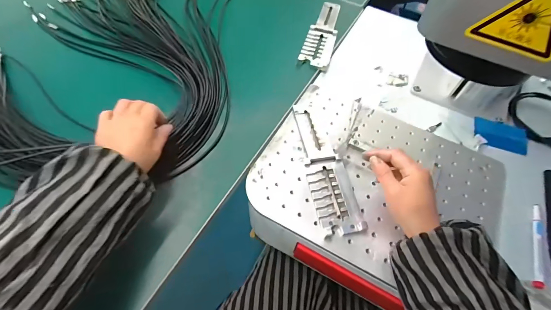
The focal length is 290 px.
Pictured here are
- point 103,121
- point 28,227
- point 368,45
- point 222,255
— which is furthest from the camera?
point 368,45

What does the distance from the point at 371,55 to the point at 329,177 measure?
0.32 meters

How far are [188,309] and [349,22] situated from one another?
26.21 inches

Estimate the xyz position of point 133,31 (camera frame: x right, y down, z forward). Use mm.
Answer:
(-285, -247, 584)

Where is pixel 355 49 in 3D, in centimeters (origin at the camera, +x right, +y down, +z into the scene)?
(16.8, -22.3, 61.1)

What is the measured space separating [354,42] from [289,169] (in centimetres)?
34.8

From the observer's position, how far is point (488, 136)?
1.620 feet

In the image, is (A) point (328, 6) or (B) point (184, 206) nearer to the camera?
(B) point (184, 206)

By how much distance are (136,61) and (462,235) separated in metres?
0.58

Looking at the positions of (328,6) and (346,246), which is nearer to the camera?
(346,246)

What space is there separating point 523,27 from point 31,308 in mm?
388

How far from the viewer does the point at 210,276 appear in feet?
1.77

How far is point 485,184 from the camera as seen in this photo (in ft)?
1.46

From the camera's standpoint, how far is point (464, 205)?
1.375ft

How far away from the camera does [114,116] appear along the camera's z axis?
0.36 m

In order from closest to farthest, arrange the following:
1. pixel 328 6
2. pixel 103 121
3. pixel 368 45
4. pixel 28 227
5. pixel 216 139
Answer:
pixel 28 227, pixel 103 121, pixel 216 139, pixel 368 45, pixel 328 6

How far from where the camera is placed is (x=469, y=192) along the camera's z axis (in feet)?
1.42

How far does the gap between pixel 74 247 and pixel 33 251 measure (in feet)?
0.10

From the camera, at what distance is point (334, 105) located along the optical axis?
0.52 meters

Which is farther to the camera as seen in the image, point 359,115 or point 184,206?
point 359,115

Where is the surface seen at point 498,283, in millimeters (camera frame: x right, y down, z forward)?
(235, 135, 306)

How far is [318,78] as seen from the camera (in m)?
0.56

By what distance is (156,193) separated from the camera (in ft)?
1.32
